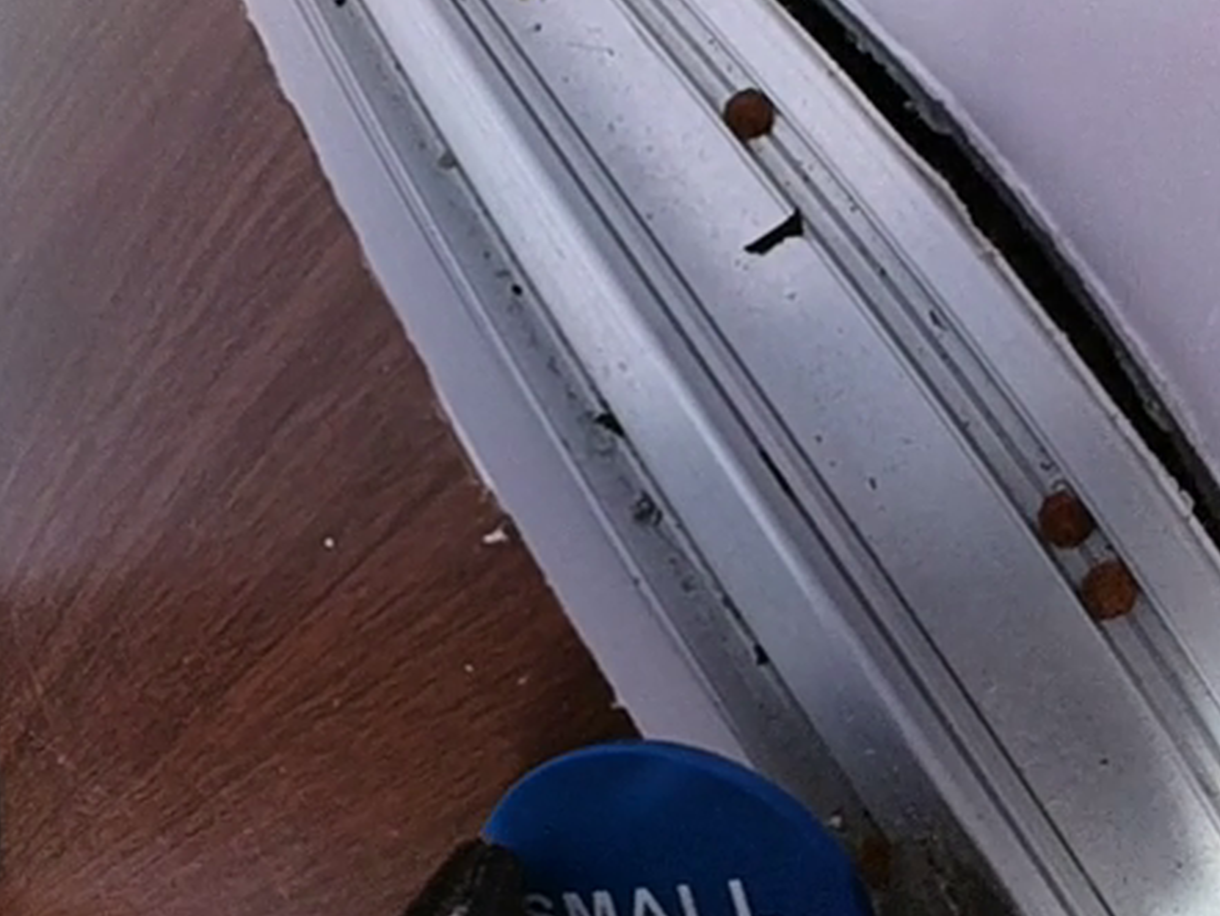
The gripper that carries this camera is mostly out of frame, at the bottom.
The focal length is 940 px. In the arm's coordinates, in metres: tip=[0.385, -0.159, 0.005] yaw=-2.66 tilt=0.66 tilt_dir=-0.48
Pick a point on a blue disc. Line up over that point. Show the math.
Blue disc: at (688, 892)
Spot straight below the gripper: (701, 887)
Error right in the picture ≈ 0.004 m
Error up in the picture ≈ 0.006 m
Picture right, in the arm's axes = (cos(yaw), sin(yaw)) = (cos(-2.66), sin(-2.66)) = (-0.886, -0.463)
Picture up, in the arm's axes = (-sin(yaw), cos(yaw)) = (0.463, -0.886)
Move = error right · picture right + error up · picture up = 0.004 · (-0.886, -0.463) + 0.006 · (0.463, -0.886) = (-0.001, -0.007) m
Target = tip + move = (0.385, -0.159) + (-0.001, -0.007) = (0.384, -0.166) m
Distance to move = √((-0.001)² + (-0.007)²) = 0.007 m
Lined up before the move (within 0.02 m)? 0.007 < 0.02, so yes
